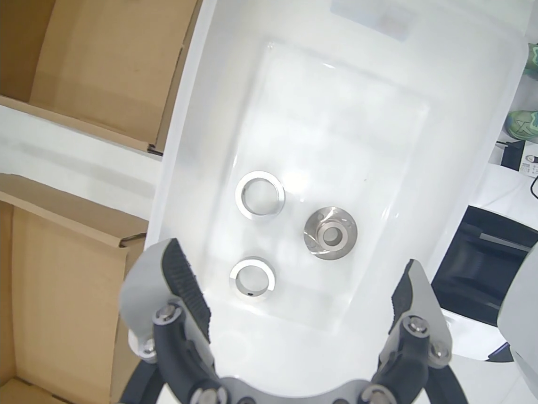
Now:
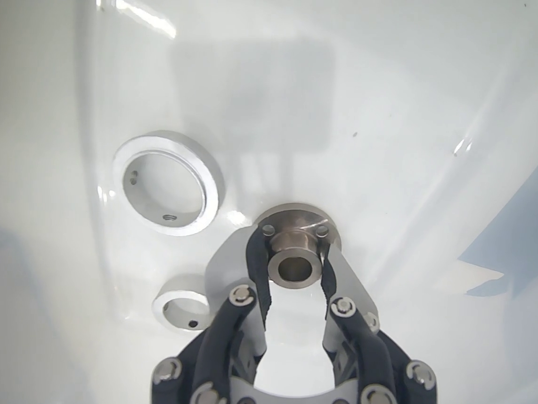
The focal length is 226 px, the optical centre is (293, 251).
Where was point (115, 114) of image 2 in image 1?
[242, 164]
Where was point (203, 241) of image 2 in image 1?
[270, 231]
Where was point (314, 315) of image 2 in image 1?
[335, 292]
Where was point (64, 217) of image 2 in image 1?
[194, 215]
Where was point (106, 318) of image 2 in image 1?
hidden
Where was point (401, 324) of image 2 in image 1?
hidden
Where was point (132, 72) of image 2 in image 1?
[255, 147]
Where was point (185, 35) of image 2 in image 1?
[280, 135]
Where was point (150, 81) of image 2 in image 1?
[262, 151]
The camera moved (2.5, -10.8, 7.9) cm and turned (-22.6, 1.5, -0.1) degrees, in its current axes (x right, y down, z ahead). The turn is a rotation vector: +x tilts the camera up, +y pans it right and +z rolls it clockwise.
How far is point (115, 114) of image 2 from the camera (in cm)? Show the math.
Match in image 1: (242, 164)
Lens distortion: too large to triangulate
Depth ~ 9.8 cm
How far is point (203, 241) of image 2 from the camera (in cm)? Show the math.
Match in image 1: (270, 231)
Lens distortion: small
With the camera's turn undone = (270, 231) rotated by (22.6, -1.5, 0.1) degrees = (261, 132)
Disparity in y = 132 - 241 = -109 px
Pixels from centre = 132 - 251 = -119 px
Depth = (focal length * move down - pixels from centre * move ahead) / disparity = (226 * (-10.8) - (-119) * 7.9) / (-109) = (-2440.8 - (-940.1)) / (-109) = -1500.7 / (-109) = 13.8 cm
